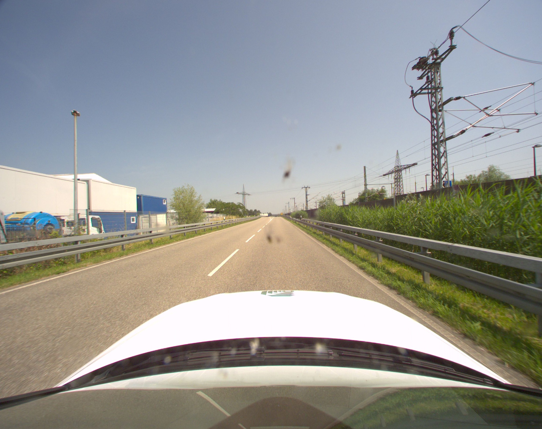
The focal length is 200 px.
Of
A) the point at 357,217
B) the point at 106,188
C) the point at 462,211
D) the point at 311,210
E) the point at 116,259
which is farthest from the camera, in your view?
the point at 311,210

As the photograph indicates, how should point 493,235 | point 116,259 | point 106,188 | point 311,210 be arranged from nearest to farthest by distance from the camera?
point 493,235, point 116,259, point 106,188, point 311,210

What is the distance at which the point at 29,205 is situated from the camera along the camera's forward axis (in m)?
12.8

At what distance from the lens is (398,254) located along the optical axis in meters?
4.89

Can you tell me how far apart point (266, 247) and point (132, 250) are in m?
5.67

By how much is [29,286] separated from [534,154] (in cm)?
3321

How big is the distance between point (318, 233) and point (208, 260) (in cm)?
1012

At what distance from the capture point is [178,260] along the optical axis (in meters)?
6.93

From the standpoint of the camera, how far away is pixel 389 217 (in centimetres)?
869

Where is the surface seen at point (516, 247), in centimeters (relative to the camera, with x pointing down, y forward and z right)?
(65, 389, 463)

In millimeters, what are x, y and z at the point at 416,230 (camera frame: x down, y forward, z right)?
(565, 6866, 4804)

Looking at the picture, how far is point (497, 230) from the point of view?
430 centimetres

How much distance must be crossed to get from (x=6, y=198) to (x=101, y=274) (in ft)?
42.2

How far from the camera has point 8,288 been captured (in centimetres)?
437

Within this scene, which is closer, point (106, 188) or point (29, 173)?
point (29, 173)

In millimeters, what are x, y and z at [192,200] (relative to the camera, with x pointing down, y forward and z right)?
(-1331, 20974, -8523)

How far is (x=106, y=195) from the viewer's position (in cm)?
1909

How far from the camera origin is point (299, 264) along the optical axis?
6.10 m

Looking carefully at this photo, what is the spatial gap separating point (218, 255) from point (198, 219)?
562 inches

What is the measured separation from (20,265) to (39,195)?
41.5ft

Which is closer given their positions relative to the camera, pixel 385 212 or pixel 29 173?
pixel 385 212

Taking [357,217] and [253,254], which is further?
[357,217]

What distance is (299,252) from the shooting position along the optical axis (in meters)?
7.95
